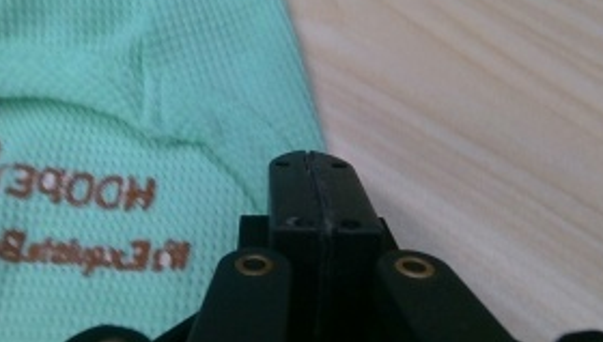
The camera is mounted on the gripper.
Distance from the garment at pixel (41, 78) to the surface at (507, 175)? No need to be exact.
130 millimeters
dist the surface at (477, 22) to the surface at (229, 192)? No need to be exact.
98 millimeters
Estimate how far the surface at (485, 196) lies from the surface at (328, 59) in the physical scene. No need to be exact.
59 millimeters
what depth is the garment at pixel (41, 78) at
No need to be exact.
124 millimeters
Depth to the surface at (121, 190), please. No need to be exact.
119 millimeters
